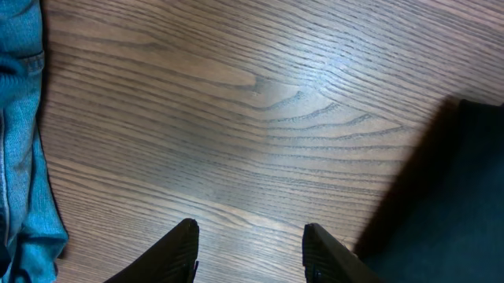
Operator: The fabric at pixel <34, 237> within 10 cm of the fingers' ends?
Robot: no
